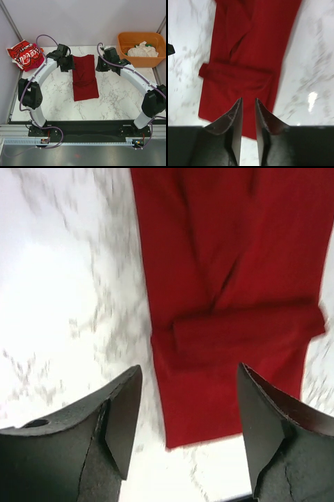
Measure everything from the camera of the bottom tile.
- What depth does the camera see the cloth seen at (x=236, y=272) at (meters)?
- 0.249 meters
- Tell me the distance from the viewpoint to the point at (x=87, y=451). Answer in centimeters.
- 7.6 centimeters
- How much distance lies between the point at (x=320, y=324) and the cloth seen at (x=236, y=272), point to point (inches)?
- 4.1 inches
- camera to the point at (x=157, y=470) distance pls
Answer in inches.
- 13.8 inches
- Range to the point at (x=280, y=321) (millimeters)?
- 268 millimeters
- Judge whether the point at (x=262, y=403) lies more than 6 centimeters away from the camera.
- yes
